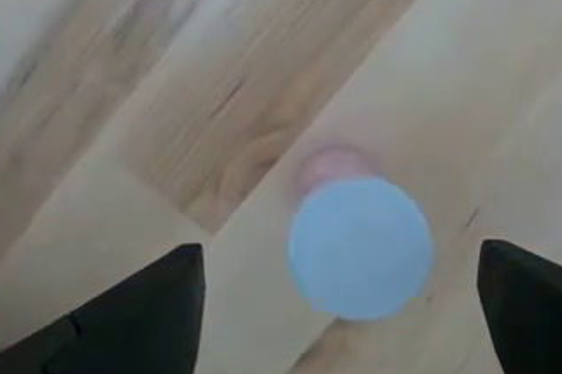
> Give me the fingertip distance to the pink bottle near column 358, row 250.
That's about 0.007 meters.
